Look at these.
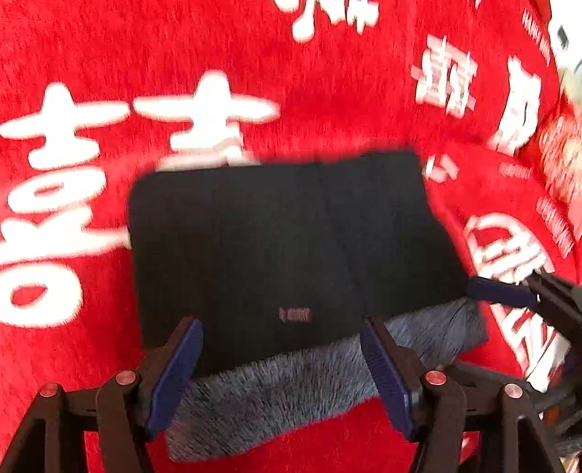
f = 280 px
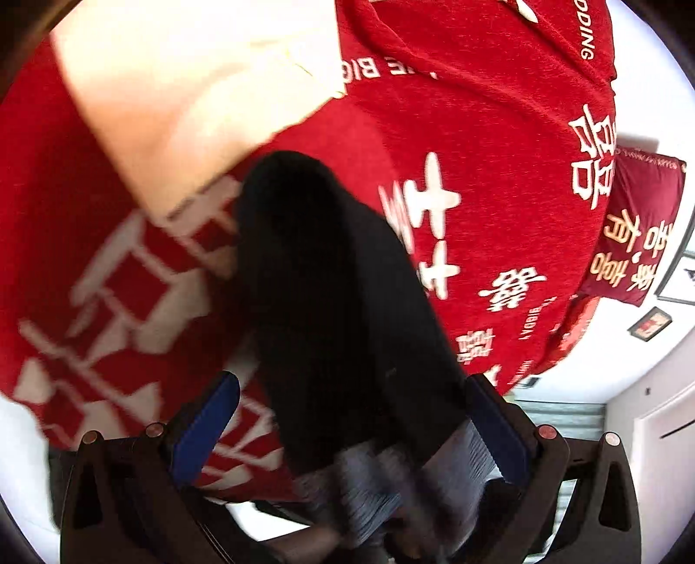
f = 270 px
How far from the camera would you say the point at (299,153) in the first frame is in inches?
Around 14.3 inches.
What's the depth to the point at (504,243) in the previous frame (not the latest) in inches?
15.6 inches from the camera.
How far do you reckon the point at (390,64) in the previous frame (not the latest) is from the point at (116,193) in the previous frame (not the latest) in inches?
I get 17.1 inches.
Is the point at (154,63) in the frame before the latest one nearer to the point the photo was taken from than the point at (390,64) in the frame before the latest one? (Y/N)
Y
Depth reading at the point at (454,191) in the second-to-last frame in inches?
18.2 inches from the camera.
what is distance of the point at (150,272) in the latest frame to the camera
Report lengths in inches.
Roughly 4.0 inches.
